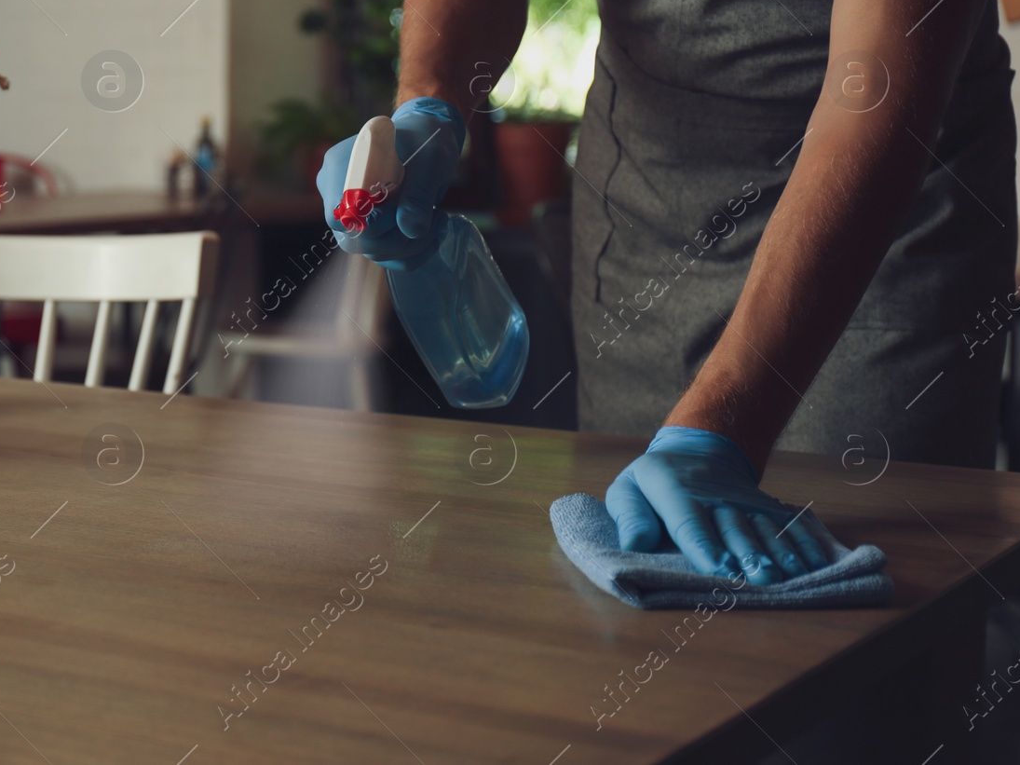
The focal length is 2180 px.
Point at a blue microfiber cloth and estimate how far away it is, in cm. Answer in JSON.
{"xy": [699, 588], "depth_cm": 149.2}
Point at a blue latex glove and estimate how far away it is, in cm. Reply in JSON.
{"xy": [713, 511], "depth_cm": 157.0}
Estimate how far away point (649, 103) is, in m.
2.43
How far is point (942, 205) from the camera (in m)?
2.23
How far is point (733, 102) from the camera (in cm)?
234.5
